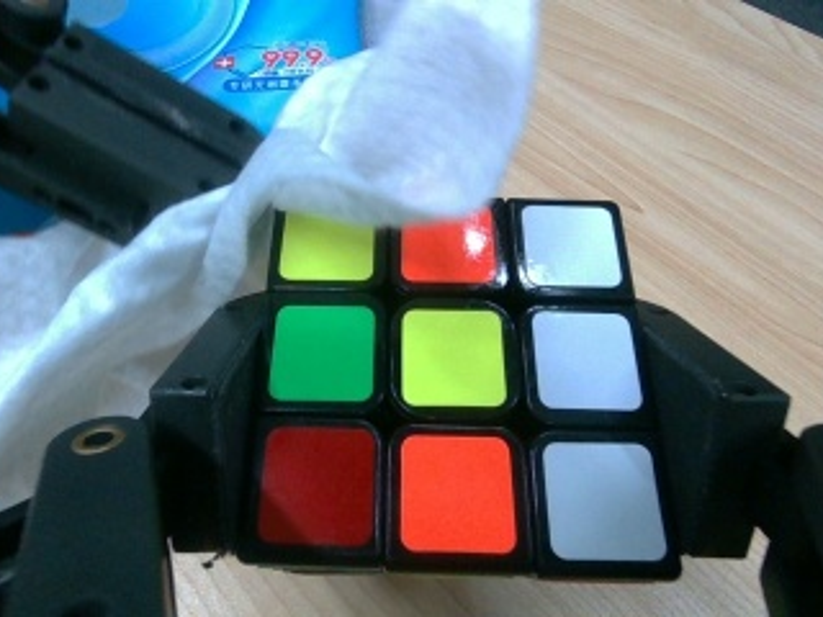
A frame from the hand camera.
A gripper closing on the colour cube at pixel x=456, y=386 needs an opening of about 1.9 inches.
